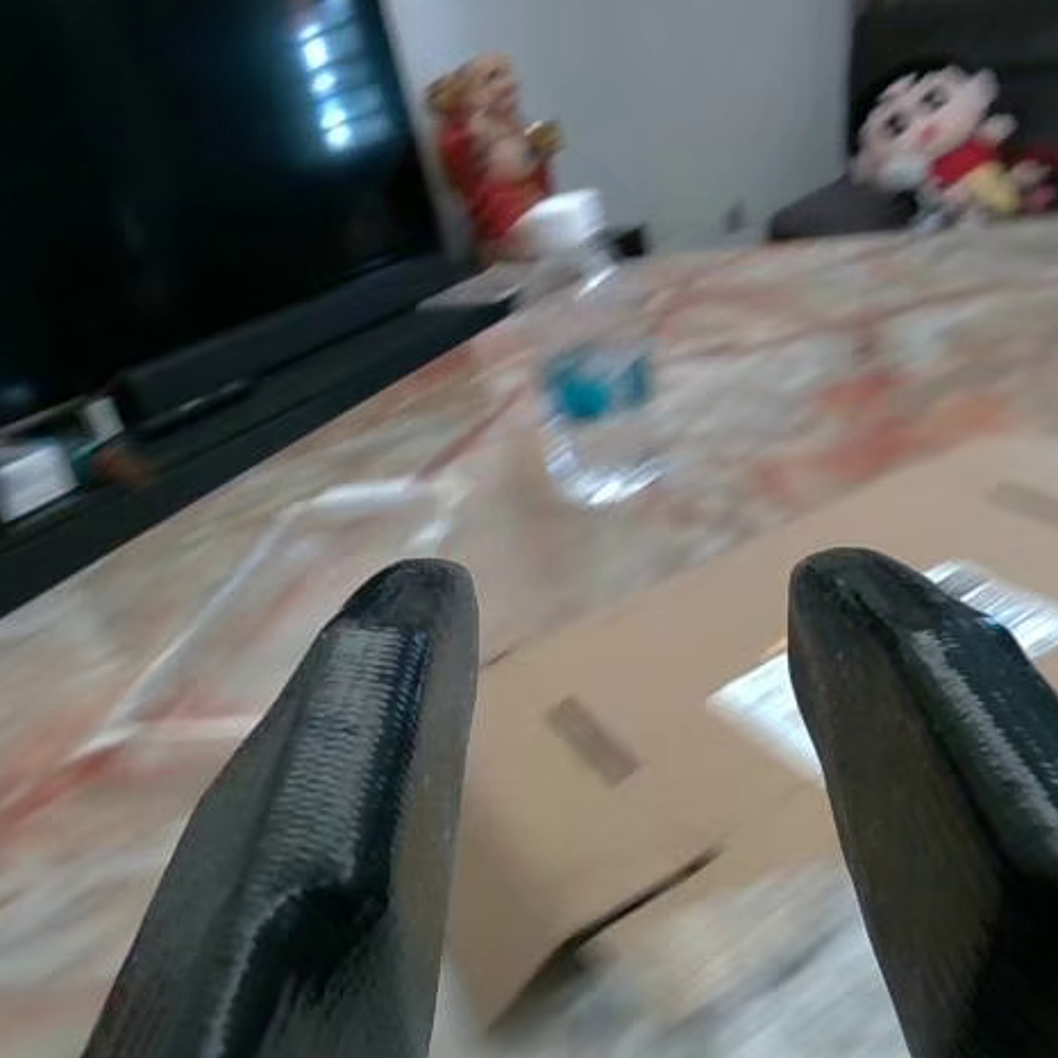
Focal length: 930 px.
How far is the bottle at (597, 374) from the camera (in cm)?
41.6
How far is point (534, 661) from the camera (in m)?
0.30
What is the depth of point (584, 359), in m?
0.41
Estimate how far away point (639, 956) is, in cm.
19.3
